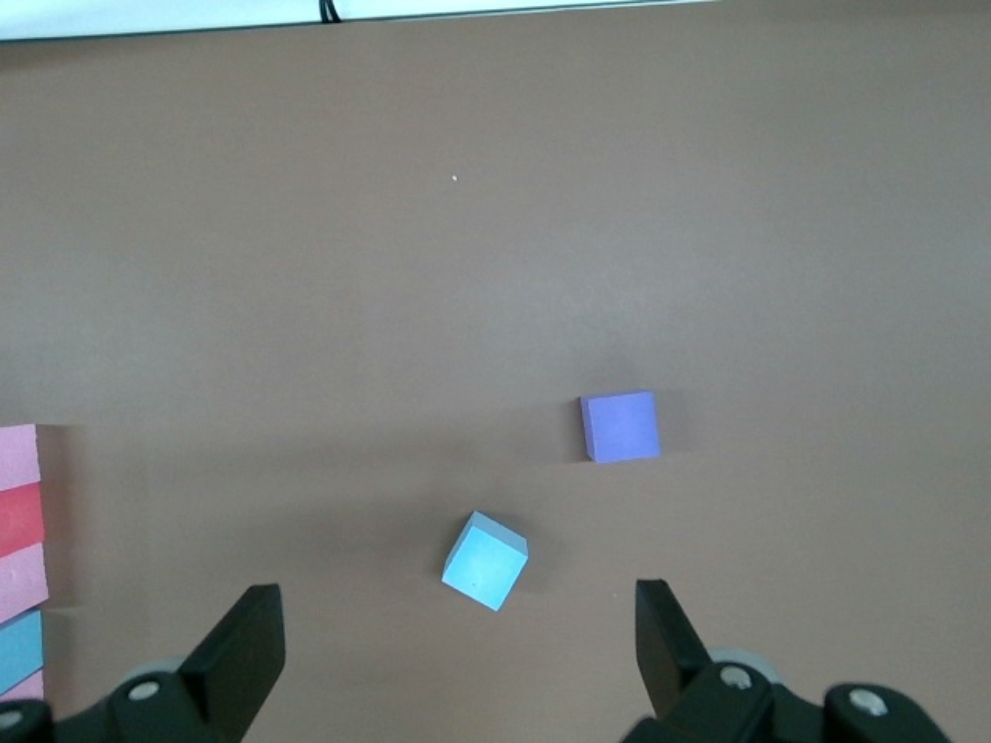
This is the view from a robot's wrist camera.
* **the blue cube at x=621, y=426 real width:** 6 cm.
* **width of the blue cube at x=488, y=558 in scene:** 6 cm.
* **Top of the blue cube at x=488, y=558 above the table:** 6 cm.
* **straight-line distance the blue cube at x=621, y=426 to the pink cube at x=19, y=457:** 59 cm.
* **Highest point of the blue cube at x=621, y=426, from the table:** 6 cm.
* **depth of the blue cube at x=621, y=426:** 55 cm.
